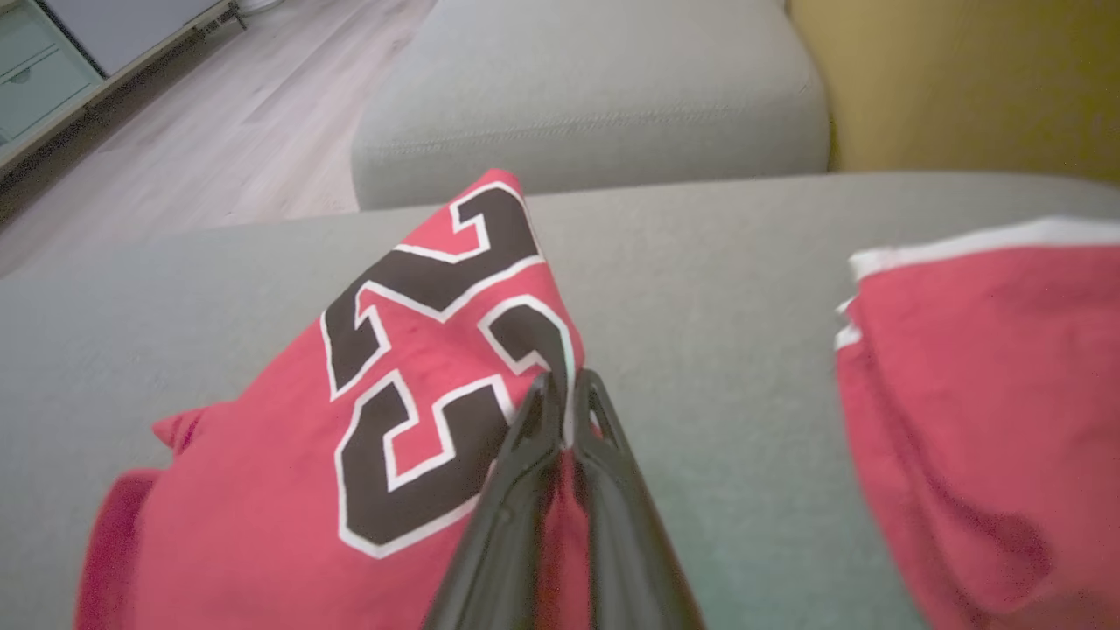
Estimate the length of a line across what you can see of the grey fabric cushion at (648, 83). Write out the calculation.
Actual size: about 50.4 cm
Opposite edges: (368, 107), (815, 70)
Apparent size = sqrt((815 - 368)^2 + (107 - 70)^2) = 449 px
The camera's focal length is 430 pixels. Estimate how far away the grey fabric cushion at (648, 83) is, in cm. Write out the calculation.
Depth = focal length * actual size / apparent size = 430 * 50.4 / 449 = 48.3 cm
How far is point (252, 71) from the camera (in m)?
1.817
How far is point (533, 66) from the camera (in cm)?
47.5
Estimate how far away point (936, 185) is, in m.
0.277
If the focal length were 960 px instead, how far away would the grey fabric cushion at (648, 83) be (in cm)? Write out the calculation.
Depth = focal length * actual size / apparent size = 960 * 50.4 / 449 = 107.8 cm
